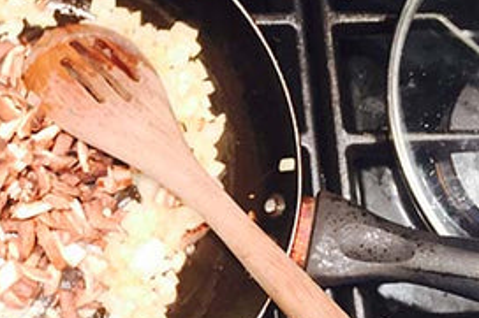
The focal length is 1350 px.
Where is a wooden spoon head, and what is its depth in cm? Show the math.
Location: (101, 92)
Edge pixels: (39, 41), (184, 144)
Apparent span = sqrt((184 - 39)**2 + (144 - 41)**2) = 178 px
Real span ~ 8.0 cm
Depth = focal length * real span / apparent span = 1350 * 8.0 / 178 = 60.7 cm
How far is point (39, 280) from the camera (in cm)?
60.9
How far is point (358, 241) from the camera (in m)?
0.559
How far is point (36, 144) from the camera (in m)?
0.620
